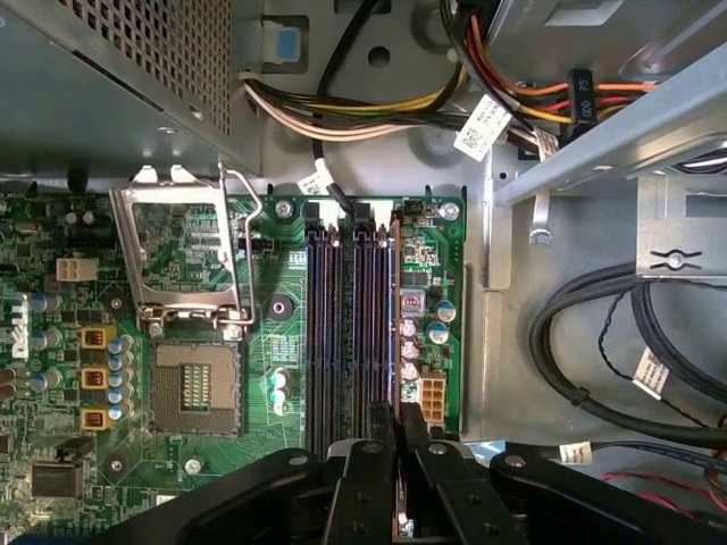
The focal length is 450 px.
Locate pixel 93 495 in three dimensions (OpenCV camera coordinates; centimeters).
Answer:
(-12.6, 10.2, 20.7)

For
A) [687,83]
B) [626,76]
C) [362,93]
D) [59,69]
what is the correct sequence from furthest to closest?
[362,93]
[626,76]
[59,69]
[687,83]

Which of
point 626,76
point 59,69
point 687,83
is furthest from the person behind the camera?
point 626,76

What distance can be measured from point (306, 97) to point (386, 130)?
3.8 cm

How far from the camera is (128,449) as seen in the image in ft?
0.68

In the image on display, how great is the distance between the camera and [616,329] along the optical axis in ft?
0.68

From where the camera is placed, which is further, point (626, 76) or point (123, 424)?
point (123, 424)

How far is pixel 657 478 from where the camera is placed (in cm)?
20.5

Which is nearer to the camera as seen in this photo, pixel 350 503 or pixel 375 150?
pixel 350 503

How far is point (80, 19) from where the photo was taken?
0.09 m

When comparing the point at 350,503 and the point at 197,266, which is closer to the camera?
the point at 350,503

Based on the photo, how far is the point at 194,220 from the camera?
0.20 meters

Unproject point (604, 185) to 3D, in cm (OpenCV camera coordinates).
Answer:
(8.9, -3.4, 16.5)

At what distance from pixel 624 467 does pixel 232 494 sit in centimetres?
19.3

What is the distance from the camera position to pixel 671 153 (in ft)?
0.38

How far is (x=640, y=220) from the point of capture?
150 millimetres

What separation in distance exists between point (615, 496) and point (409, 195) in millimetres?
145

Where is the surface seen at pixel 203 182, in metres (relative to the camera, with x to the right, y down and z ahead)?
(-0.062, -0.037, 0.174)

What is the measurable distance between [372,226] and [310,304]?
4.3cm

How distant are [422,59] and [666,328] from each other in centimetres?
16.5

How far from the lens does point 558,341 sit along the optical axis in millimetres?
210

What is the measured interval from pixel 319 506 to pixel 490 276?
129 millimetres

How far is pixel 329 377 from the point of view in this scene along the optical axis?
0.20 metres
